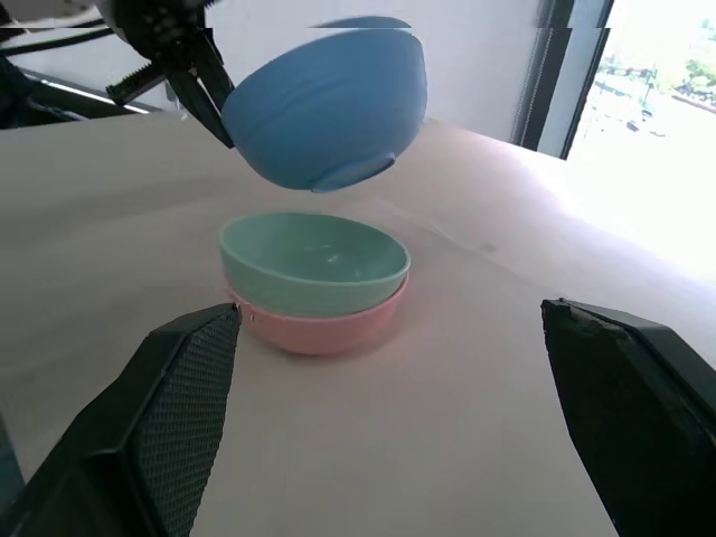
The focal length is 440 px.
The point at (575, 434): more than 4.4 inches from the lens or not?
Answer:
No.
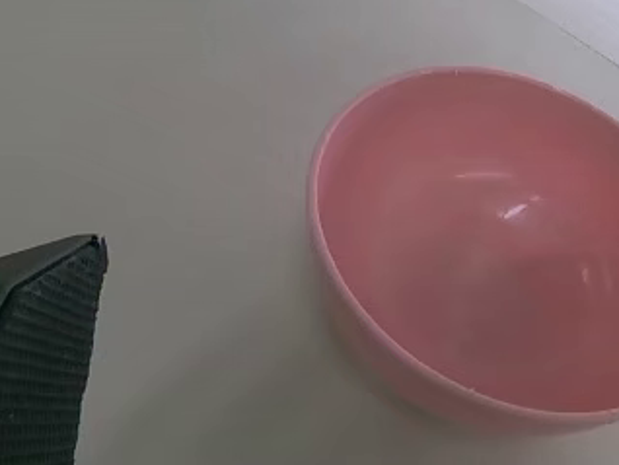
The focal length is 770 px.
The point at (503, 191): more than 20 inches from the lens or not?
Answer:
No.
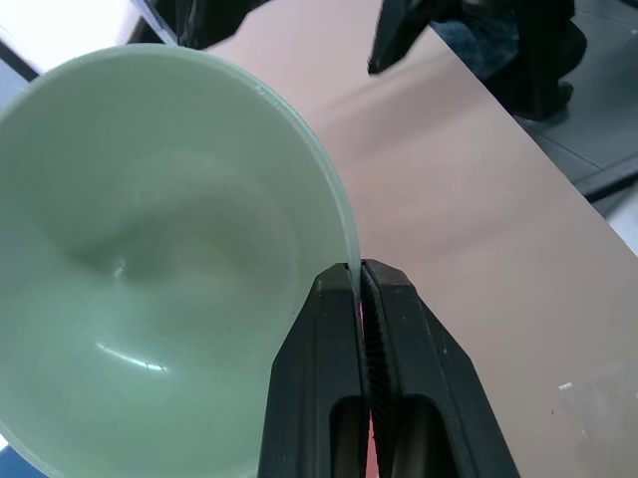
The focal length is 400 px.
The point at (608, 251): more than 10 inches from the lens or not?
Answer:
No.
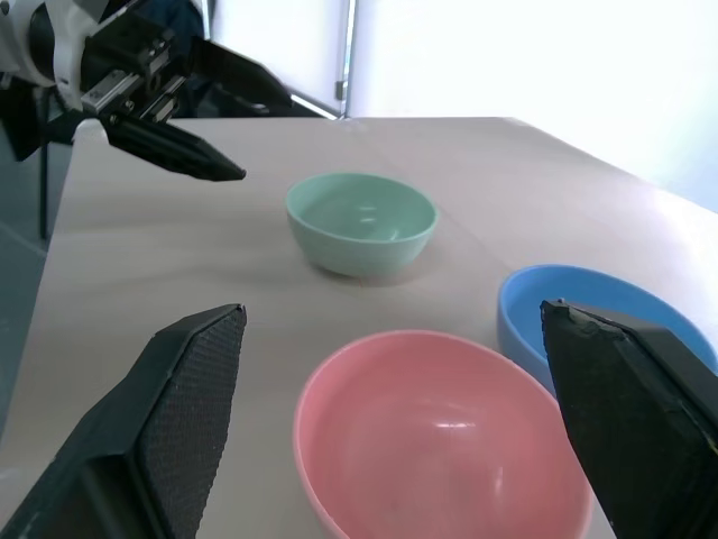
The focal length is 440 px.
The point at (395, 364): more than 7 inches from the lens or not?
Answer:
Yes.
